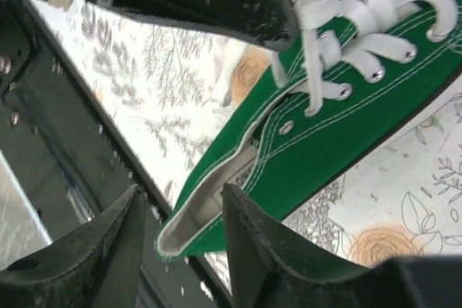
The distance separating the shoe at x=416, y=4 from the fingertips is 145 mm.
